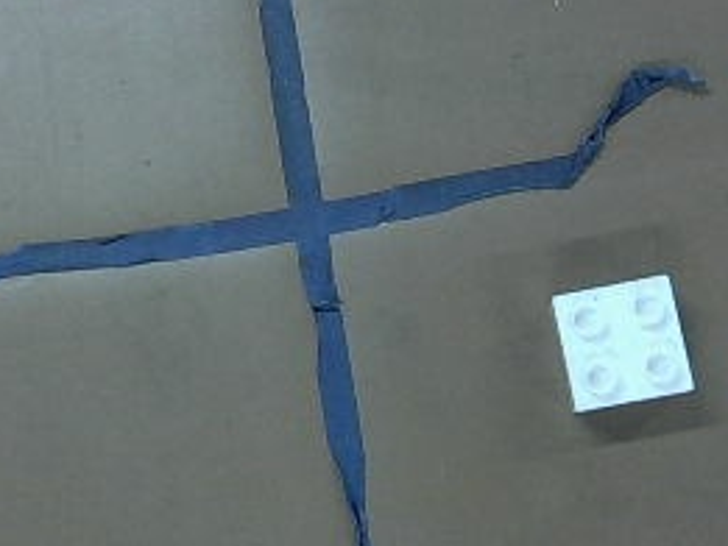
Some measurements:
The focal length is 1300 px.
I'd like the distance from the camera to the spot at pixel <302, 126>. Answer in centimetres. ~38.2 centimetres
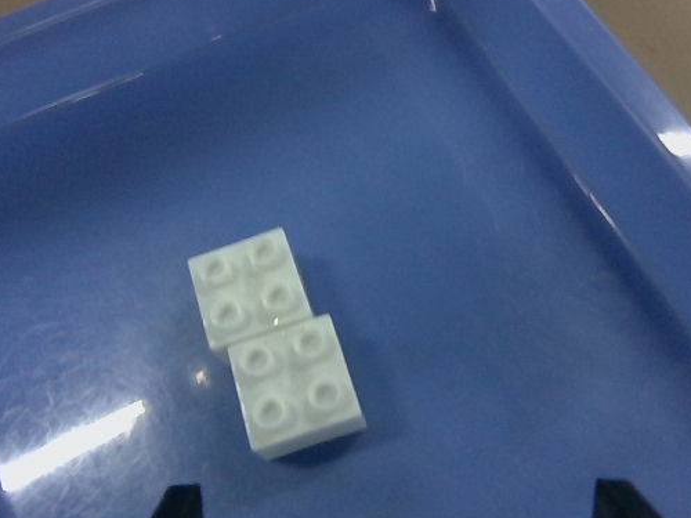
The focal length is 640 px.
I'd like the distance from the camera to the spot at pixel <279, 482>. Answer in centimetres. ~19.1 centimetres
